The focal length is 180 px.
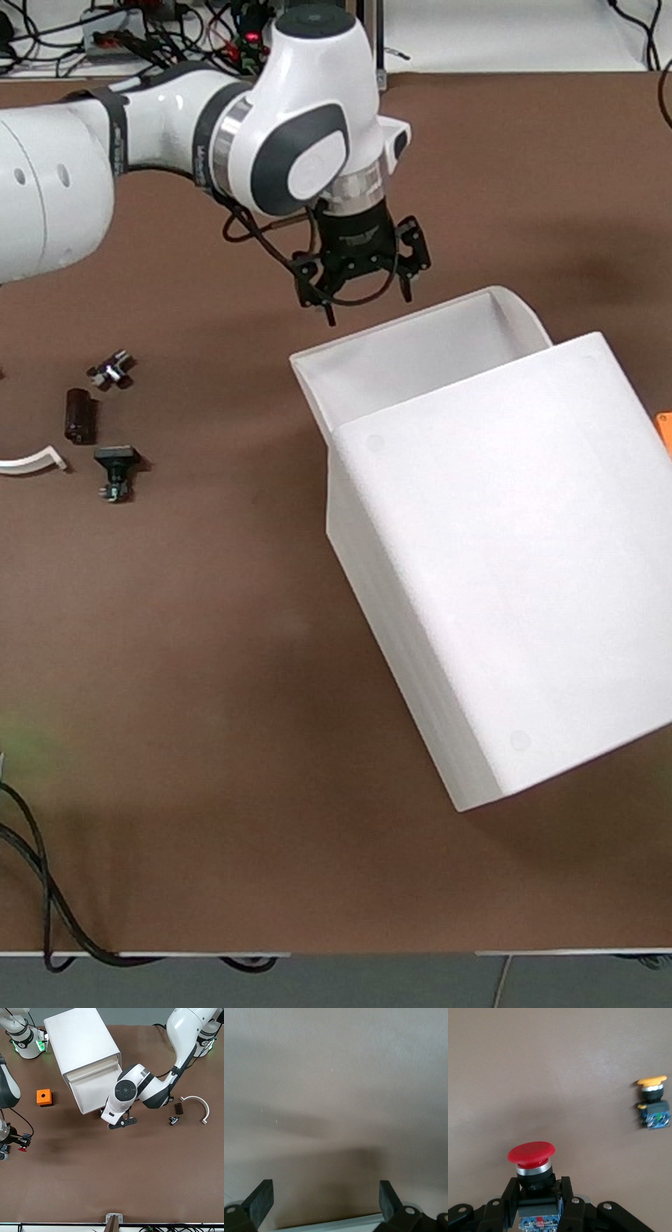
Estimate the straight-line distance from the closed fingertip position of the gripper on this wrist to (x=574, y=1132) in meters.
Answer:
0.16

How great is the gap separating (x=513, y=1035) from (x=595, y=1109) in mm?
179

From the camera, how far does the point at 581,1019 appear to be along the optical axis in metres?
0.28

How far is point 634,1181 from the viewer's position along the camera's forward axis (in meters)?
0.32

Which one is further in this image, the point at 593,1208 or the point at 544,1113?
the point at 544,1113

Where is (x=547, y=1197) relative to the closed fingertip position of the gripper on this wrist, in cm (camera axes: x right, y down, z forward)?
(0.9, -0.2, -2.7)

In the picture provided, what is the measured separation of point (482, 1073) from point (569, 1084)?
146mm

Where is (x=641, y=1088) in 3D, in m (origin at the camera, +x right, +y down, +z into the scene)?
(0.130, -0.051, 0.294)

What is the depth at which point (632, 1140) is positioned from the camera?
310 mm

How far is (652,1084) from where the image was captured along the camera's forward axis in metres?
0.27

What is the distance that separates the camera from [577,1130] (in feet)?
1.01

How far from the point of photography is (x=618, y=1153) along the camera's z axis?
314 mm

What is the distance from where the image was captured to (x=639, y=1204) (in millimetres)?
329

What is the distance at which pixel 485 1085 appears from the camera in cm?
30.0

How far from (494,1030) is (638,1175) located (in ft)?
1.12

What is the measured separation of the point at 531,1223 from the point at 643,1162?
240mm

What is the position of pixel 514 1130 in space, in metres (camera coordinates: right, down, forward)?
(-0.079, 0.018, 0.311)

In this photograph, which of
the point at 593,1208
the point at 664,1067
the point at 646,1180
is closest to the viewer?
the point at 593,1208

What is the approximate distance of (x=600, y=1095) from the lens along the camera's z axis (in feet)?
0.98

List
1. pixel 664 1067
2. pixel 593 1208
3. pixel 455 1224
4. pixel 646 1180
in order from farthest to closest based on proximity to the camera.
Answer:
pixel 646 1180
pixel 664 1067
pixel 593 1208
pixel 455 1224

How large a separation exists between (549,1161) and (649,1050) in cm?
24.8

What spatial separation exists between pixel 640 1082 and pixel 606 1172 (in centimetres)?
16.1

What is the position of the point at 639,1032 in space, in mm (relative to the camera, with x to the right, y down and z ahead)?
(121, -135, 281)

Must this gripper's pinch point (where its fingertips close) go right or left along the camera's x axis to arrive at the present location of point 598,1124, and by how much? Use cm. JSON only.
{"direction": "right", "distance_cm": 8.2}

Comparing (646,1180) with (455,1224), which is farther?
(646,1180)

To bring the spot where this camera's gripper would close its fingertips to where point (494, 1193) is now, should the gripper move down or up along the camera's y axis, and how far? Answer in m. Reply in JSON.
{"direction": "down", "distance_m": 0.077}
